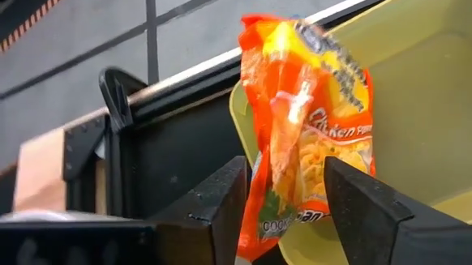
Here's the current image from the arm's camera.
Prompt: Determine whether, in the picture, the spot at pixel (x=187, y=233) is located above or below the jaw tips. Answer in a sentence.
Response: In the picture, the spot at pixel (x=187, y=233) is below the jaw tips.

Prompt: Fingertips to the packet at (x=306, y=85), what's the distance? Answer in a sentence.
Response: The distance separating the packet at (x=306, y=85) from the fingertips is 36 mm.

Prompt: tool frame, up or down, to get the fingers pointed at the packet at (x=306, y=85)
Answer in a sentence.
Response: In the end effector's frame, the vertical direction toward the packet at (x=306, y=85) is up.

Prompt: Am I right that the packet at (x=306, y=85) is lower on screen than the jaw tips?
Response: No.

